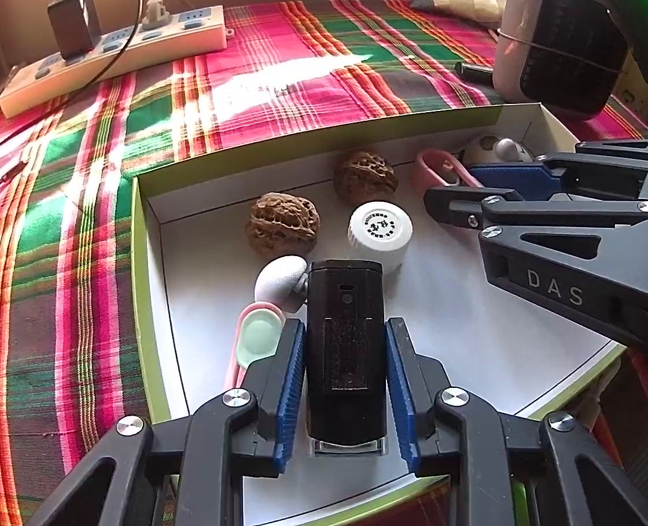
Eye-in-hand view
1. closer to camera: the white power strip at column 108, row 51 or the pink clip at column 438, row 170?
the pink clip
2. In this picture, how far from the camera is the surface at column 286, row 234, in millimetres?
138 mm
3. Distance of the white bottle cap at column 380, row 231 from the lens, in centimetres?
14.3 cm
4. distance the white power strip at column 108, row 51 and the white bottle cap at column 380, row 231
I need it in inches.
11.9 in
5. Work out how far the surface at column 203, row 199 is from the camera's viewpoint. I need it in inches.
6.4 in
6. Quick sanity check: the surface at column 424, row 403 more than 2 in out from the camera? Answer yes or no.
yes
